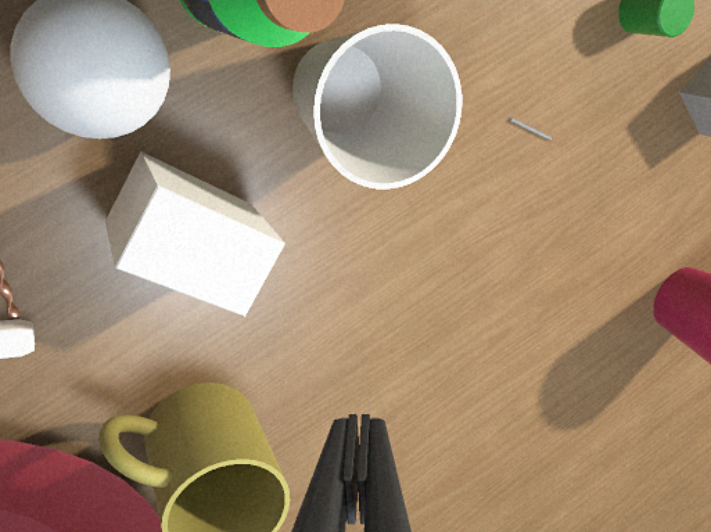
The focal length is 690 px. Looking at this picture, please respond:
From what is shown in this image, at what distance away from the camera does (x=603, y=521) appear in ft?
2.174

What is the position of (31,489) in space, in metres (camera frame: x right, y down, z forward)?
(-0.191, 0.132, 0.418)

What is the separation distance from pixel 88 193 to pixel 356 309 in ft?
0.597

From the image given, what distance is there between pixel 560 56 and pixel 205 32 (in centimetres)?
23.3

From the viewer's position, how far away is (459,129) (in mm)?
448

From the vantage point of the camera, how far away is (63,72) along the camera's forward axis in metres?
0.299

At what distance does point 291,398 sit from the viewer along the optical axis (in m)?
0.475

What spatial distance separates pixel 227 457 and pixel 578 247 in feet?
1.008

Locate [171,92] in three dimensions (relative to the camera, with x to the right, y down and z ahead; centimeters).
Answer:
(-9.8, -9.3, 37.8)

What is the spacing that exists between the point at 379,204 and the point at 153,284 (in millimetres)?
147

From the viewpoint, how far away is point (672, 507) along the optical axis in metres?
0.701

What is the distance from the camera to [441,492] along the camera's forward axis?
562 millimetres

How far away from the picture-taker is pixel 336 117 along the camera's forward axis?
0.411m

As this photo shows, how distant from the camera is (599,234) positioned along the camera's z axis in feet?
1.725
